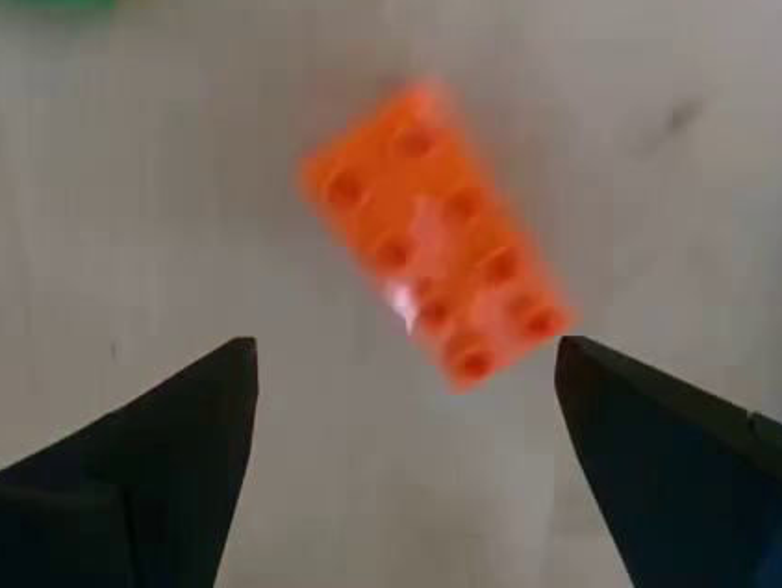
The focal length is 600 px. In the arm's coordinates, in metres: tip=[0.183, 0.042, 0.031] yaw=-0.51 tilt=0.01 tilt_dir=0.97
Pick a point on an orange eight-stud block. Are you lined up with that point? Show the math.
Orange eight-stud block: at (438, 238)
Going straight down, the gripper lands at: (401, 322)
Offset right in the picture ≈ 0.006 m
Offset up in the picture ≈ 0.017 m
Picture right, in the arm's axes = (cos(yaw), sin(yaw)) = (cos(-0.51), sin(-0.51)) = (0.873, -0.488)
Picture up, in the arm's axes = (-sin(yaw), cos(yaw)) = (0.488, 0.873)
Move = offset right * picture right + offset up * picture up = 0.006 * (0.873, -0.488) + 0.017 * (0.488, 0.873) = (0.014, 0.012) m
New position = tip + move = (0.183, 0.042) + (0.014, 0.012) = (0.197, 0.054) m
Length of the move = sqrt(0.014^2 + 0.012^2) = 0.018 m
Lined up (within 0.02 m)? 0.018 < 0.02, so yes
